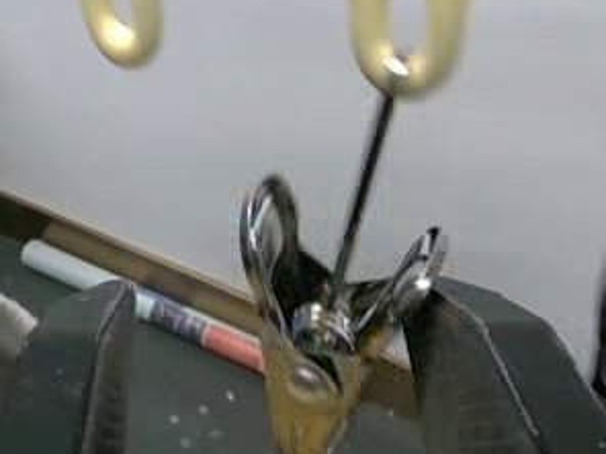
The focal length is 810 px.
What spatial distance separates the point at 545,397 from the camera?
0.074m

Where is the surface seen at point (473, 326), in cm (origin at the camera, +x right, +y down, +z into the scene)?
(1.7, 1.0, 8.6)

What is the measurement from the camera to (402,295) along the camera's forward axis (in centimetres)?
10.0

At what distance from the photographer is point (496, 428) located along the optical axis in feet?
0.254

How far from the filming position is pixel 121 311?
89 millimetres

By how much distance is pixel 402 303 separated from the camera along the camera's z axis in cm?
9.9

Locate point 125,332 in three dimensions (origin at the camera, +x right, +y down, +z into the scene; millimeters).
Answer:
(-21, 12, 92)

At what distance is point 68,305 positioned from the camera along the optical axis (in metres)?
0.089

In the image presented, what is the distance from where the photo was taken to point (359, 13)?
104 millimetres

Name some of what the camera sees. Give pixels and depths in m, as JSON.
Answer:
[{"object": "unused clip", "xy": [320, 344], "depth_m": 0.105}]

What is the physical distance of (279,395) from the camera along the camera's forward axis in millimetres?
119
